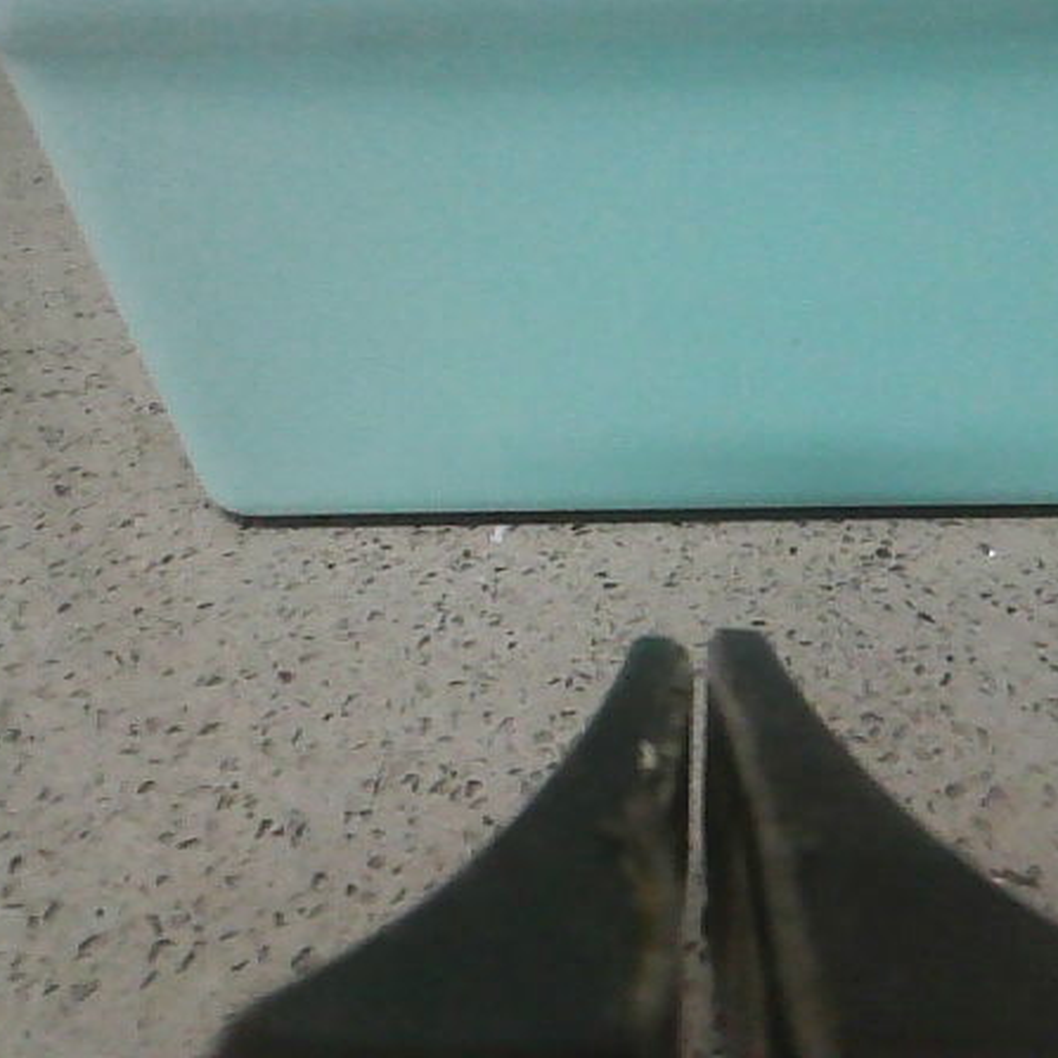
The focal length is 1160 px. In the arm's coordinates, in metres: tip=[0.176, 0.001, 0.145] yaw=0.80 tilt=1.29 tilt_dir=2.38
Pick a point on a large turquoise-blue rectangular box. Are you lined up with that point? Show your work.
Large turquoise-blue rectangular box: at (734, 233)
Spot straight below the gripper: (674, 1002)
Error right in the picture ≈ 0.006 m
Error up in the picture ≈ 0.087 m
Picture right, in the arm's axes = (cos(yaw), sin(yaw)) = (cos(0.80), sin(0.80)) = (0.697, 0.717)
Picture up, in the arm's axes = (-sin(yaw), cos(yaw)) = (-0.717, 0.697)
Move = error right · picture right + error up · picture up = 0.006 · (0.697, 0.717) + 0.087 · (-0.717, 0.697) = (-0.058, 0.065) m
Target = tip + move = (0.176, 0.001) + (-0.058, 0.065) = (0.118, 0.066) m
Distance to move = √((-0.058)² + 0.065²) = 0.087 m
Lined up (within 0.02 m)? 0.087 ≥ 0.02, so no
